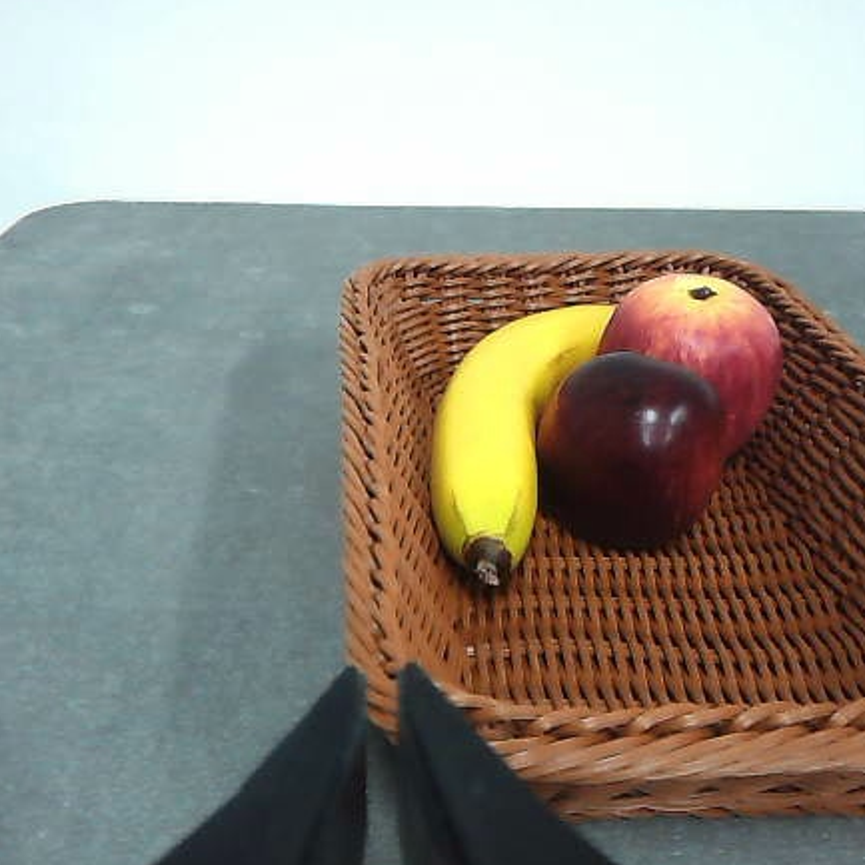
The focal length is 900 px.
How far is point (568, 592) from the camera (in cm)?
30.5
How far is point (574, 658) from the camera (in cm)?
28.0
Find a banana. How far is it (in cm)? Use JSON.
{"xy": [498, 436], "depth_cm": 31.5}
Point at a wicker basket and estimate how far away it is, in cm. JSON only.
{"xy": [668, 724], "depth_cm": 19.1}
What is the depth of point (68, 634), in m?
0.302
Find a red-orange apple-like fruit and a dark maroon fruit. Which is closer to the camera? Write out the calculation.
Red-orange apple-like fruit: at (708, 340), depth: about 33.1 cm
Dark maroon fruit: at (632, 444), depth: about 29.5 cm
Depths: 29.5 < 33.1
Answer: dark maroon fruit
